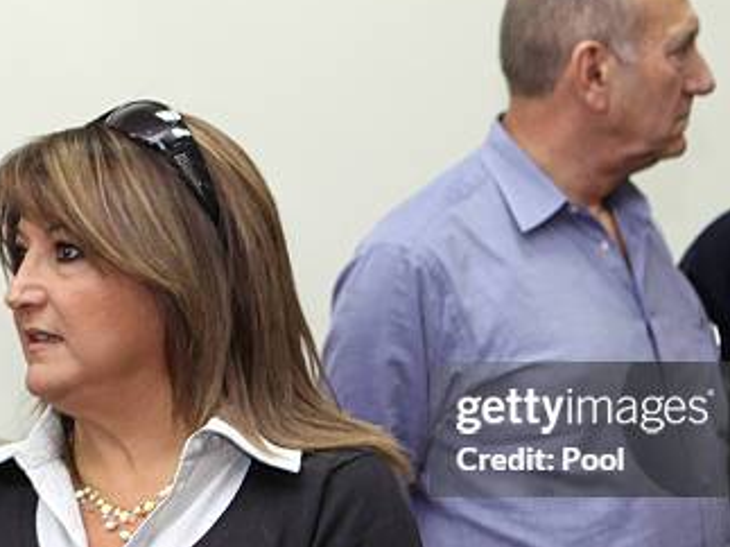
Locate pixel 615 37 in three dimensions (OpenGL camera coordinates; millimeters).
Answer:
(385, 363, -3302)

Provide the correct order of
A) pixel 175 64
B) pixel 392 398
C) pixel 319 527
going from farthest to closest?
pixel 175 64
pixel 392 398
pixel 319 527

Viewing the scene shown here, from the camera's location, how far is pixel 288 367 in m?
2.16

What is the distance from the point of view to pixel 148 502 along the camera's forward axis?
6.91 feet

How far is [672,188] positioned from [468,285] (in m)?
1.26

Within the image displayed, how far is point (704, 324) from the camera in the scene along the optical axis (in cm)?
337

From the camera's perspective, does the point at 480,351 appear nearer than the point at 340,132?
Yes

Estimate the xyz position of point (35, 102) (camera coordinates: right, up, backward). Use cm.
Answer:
(-55, 28, -355)

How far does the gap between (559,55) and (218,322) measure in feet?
4.33

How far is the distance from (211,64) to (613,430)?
3.42 feet

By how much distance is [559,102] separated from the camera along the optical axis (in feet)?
10.8

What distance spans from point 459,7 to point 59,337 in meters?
2.00

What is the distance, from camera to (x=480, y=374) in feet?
10.1

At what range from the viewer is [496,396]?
10.1ft

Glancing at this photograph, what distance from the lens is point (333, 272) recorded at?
389 cm

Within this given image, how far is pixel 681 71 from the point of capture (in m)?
3.33

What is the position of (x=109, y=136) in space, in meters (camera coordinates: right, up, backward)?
(-0.25, 0.14, -2.11)

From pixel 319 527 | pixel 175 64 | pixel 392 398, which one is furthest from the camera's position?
pixel 175 64

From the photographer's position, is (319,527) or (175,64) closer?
(319,527)

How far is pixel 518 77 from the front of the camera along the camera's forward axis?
11.0 ft

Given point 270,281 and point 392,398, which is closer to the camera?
point 270,281

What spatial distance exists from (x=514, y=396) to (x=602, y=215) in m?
0.41

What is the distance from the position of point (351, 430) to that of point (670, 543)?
3.51ft
